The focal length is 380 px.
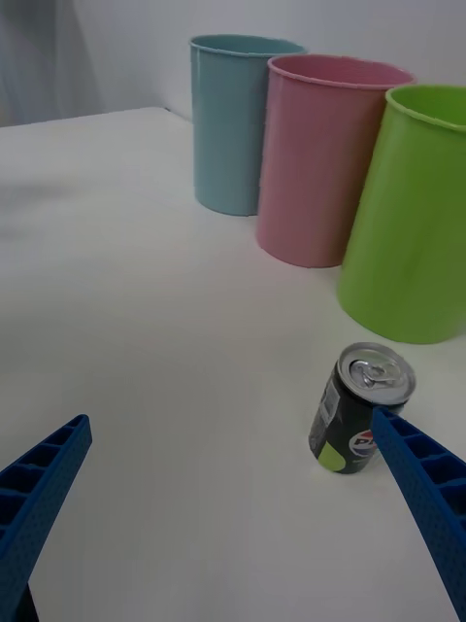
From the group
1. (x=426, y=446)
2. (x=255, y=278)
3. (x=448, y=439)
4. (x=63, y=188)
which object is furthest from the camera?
(x=63, y=188)

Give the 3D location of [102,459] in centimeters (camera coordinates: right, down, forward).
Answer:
(-10.2, 11.7, 30.7)

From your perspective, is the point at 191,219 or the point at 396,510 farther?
the point at 191,219

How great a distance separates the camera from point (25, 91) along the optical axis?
2082mm

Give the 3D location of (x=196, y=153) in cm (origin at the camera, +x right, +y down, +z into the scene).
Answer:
(-5.0, -25.0, 59.1)

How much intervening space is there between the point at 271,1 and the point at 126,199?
418 millimetres

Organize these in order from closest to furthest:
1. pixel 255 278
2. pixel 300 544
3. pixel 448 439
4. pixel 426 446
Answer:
pixel 426 446, pixel 300 544, pixel 448 439, pixel 255 278

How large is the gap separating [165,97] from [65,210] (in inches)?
23.03

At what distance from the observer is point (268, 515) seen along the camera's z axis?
0.922 feet

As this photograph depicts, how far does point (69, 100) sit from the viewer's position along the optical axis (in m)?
1.59

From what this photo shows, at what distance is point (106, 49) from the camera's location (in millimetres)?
1162

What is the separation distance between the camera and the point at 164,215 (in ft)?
1.98

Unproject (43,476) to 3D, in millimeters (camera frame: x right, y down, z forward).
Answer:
(-51, 45, 104)

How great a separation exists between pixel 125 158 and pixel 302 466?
27.03 inches

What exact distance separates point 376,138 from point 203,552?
41.7 cm

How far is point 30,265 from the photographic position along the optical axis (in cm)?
49.0

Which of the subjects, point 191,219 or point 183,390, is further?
point 191,219

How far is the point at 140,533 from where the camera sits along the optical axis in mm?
268

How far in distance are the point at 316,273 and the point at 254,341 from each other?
15.6 cm

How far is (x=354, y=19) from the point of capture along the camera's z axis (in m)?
0.54

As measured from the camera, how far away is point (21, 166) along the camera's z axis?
716mm

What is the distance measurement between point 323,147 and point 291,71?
0.14 meters
